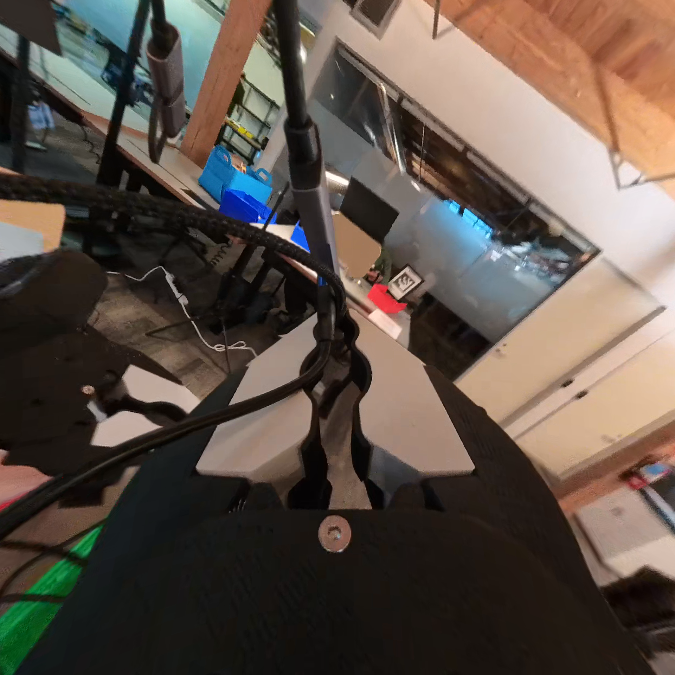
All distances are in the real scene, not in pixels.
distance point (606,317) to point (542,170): 1.8 m
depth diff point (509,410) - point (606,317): 0.7 m
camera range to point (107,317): 1.7 m
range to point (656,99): 2.5 m
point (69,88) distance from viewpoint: 1.9 m
